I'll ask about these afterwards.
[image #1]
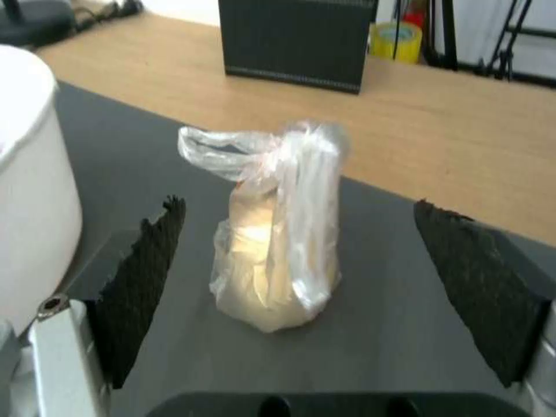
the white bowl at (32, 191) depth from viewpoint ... 16.4 cm
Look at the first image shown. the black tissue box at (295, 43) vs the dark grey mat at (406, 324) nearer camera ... The dark grey mat
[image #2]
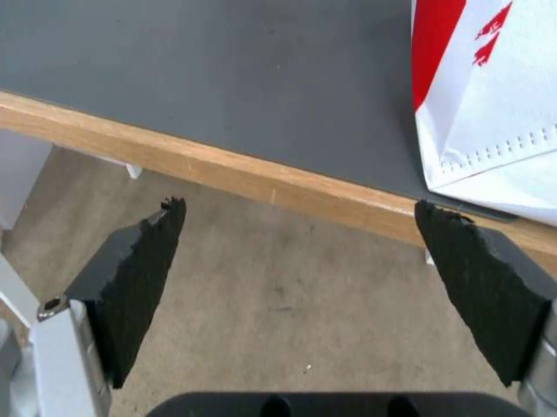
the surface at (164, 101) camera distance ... 25.0 cm
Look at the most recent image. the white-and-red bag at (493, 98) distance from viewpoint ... 15.5 cm
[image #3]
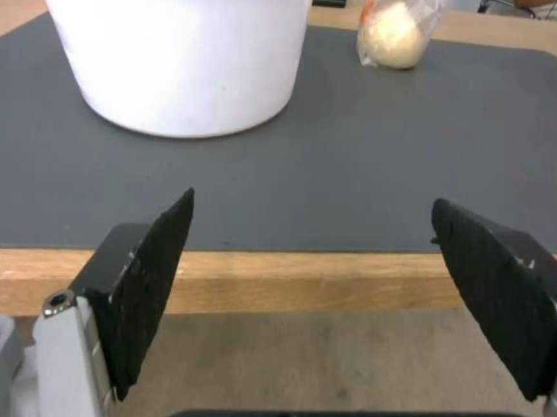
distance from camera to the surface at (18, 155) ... 20.1 cm
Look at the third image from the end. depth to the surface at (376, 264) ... 20.5 cm
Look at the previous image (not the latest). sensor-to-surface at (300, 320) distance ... 93.4 cm
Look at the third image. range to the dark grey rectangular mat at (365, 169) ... 22.8 cm
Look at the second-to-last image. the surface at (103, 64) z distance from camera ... 28.1 cm
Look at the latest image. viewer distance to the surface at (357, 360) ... 97.7 cm
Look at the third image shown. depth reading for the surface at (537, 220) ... 20.5 cm
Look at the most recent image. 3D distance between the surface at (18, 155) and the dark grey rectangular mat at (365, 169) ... 23.2 cm
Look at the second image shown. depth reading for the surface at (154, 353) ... 84.7 cm
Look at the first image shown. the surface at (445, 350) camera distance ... 17.0 cm
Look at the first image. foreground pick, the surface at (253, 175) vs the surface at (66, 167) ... The surface at (253, 175)
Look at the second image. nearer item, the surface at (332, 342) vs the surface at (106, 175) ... The surface at (332, 342)
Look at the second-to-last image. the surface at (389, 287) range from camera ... 101.1 cm
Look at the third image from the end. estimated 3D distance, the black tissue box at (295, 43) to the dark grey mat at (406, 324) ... 27.8 cm
